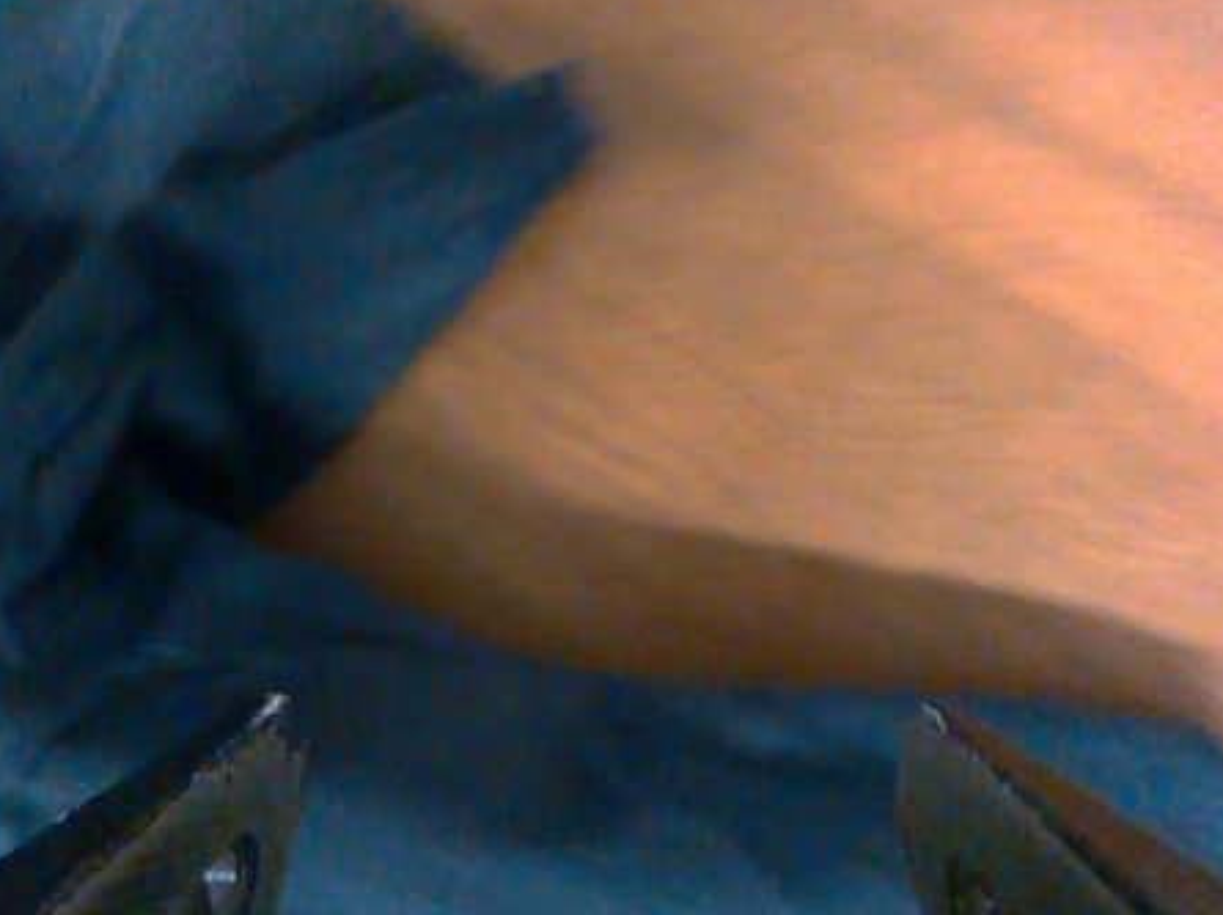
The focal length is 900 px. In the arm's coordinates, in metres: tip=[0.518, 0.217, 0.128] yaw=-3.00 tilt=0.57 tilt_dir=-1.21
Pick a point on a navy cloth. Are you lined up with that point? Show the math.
Navy cloth: at (127, 188)
Going straight down, the gripper lands at: (672, 623)
Offset right in the picture ≈ -0.156 m
Offset up in the picture ≈ 0.119 m
Picture right, in the arm's axes = (cos(yaw), sin(yaw)) = (cos(-3.00), sin(-3.00)) = (-0.990, -0.141)
Picture up, in the arm's axes = (-sin(yaw), cos(yaw)) = (0.141, -0.990)
Move = offset right × picture right + offset up × picture up = -0.156 × (-0.990, -0.141) + 0.119 × (0.141, -0.990) = (0.171, -0.096) m
New position = tip + move = (0.518, 0.217) + (0.171, -0.096) = (0.689, 0.121) m
Distance to move = √(0.171² + (-0.096)²) = 0.196 m
Lined up (within 0.02 m)? 0.196 ≥ 0.02, so no
